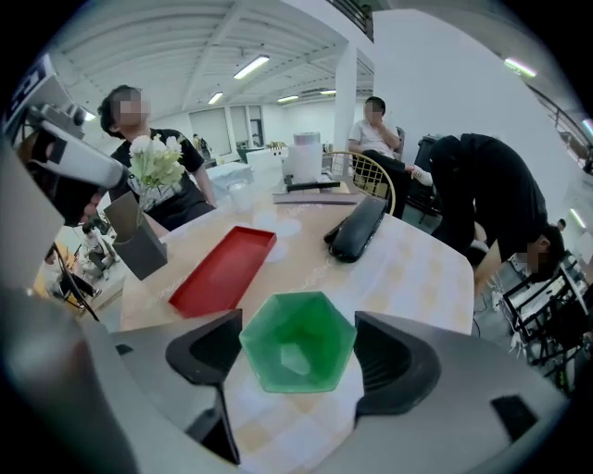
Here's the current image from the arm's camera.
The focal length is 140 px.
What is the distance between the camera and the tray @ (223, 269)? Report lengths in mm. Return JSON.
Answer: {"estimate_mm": 220}
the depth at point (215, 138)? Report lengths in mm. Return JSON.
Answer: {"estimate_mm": 3838}
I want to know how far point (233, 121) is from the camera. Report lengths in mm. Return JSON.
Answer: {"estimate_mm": 3908}
